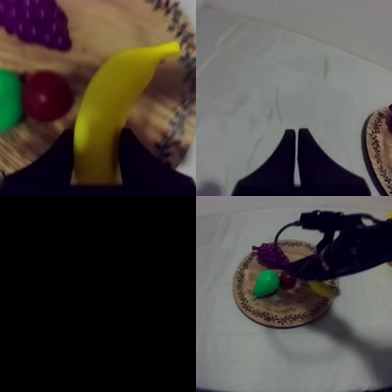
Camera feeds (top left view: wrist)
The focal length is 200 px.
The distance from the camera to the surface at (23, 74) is 218 millimetres.
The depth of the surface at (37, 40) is 192 millimetres.
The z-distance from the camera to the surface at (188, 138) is 173 millimetres.
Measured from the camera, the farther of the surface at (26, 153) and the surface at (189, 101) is the surface at (26, 153).
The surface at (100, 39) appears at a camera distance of 202 millimetres.
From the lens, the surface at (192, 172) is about 182 millimetres away.
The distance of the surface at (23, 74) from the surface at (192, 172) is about 211 millimetres.
